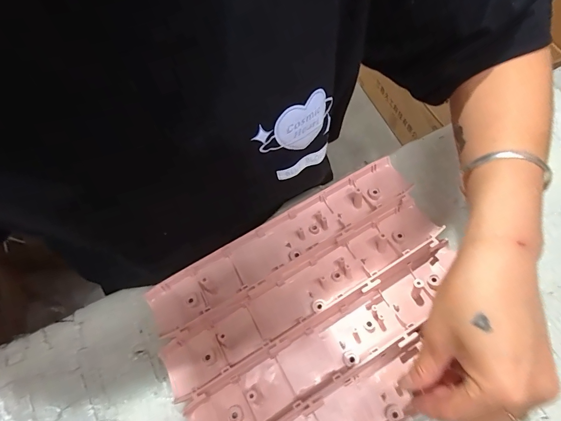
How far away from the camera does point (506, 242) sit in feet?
0.633

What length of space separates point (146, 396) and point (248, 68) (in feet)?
1.026

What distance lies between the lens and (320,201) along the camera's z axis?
1.127 ft

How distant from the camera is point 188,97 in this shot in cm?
34.4

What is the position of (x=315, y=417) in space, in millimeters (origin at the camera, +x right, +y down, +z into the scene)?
(29, 171, 274)

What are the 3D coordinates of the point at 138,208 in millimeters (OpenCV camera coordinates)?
(-137, -2, 333)

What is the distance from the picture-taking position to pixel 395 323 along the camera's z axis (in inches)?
11.58

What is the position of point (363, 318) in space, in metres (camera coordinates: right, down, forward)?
(0.076, 0.098, 0.299)

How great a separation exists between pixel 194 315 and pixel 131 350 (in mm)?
62

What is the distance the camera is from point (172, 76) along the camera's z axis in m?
0.338

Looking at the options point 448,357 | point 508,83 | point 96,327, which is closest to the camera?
point 448,357

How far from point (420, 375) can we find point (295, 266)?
13.8 centimetres

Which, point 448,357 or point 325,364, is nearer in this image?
point 448,357

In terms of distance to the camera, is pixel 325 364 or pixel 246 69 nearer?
pixel 325 364

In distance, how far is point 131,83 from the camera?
1.082ft

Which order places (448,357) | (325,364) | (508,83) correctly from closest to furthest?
(448,357), (508,83), (325,364)

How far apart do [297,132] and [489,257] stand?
0.141 m

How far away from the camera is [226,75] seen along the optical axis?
33.9cm

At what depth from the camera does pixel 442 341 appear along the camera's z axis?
0.204 m

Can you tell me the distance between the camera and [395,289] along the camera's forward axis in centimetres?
31.2

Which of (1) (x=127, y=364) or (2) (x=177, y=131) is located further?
(2) (x=177, y=131)

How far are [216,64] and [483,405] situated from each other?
346 mm

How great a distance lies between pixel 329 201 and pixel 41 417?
0.312 m
